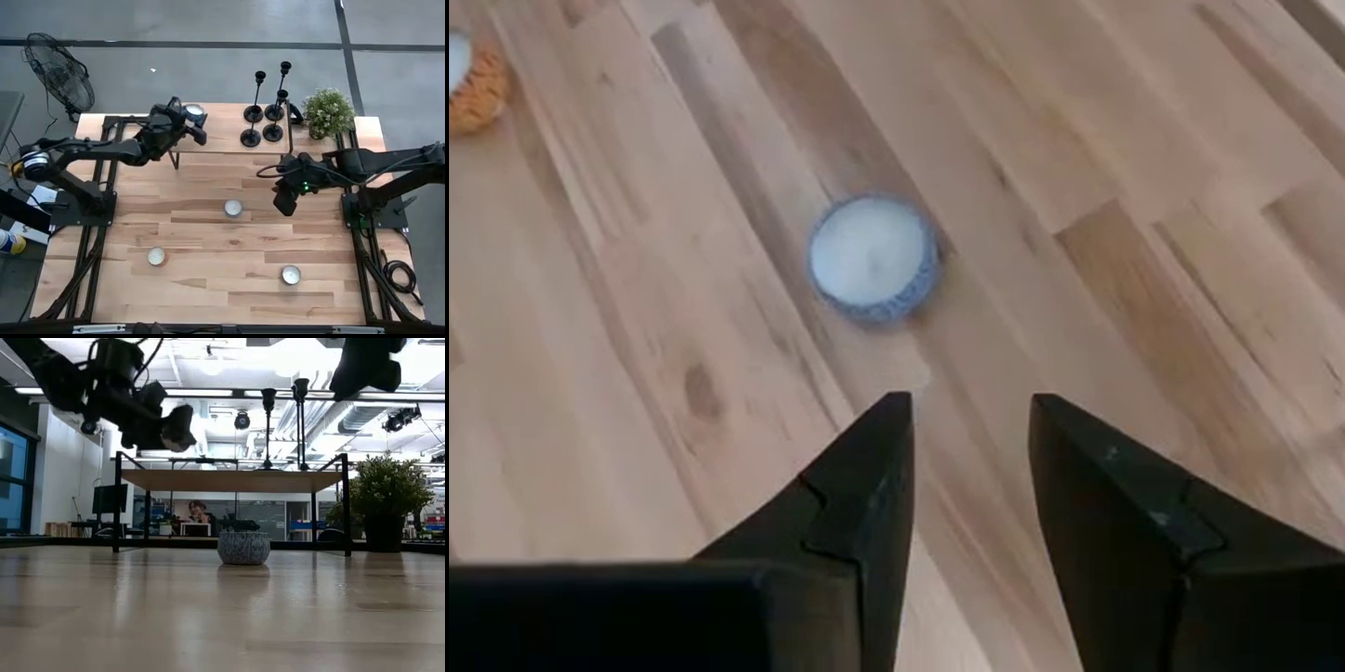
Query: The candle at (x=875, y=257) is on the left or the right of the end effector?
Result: left
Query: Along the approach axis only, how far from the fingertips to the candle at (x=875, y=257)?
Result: About 214 mm.
